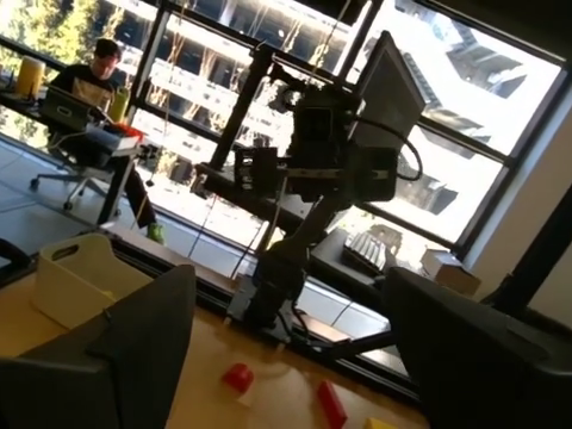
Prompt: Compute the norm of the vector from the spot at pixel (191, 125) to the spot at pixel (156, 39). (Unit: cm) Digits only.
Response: 77.8

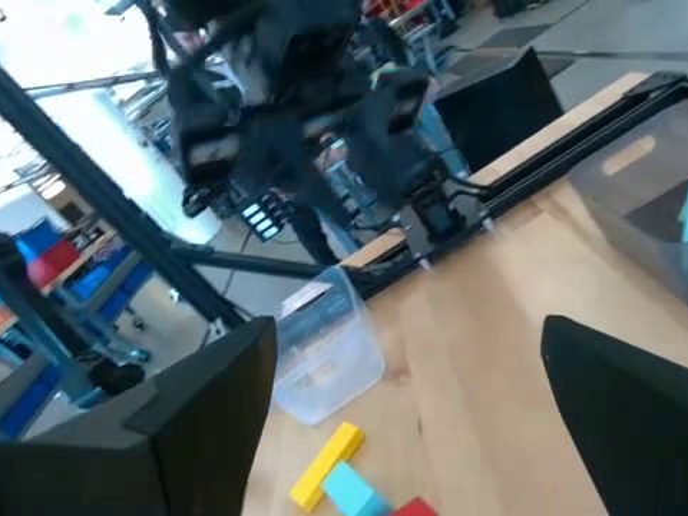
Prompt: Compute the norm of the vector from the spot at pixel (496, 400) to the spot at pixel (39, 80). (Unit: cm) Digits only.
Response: 490.7

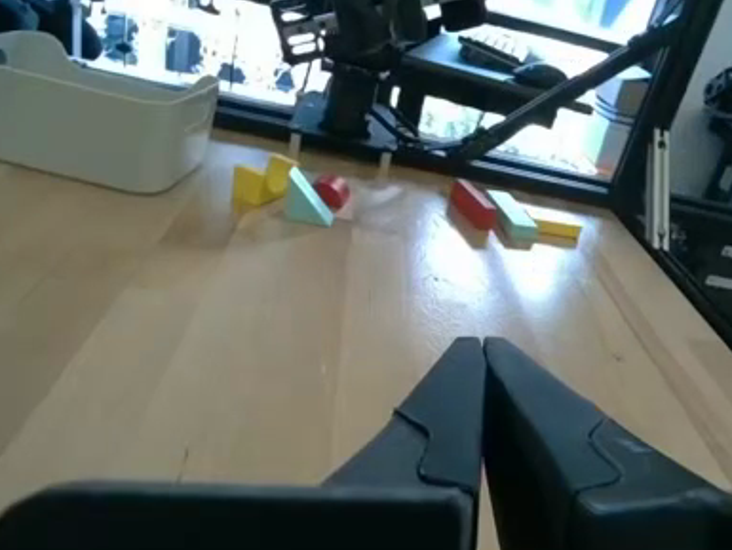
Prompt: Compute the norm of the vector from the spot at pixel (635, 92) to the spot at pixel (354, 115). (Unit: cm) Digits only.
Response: 36.6

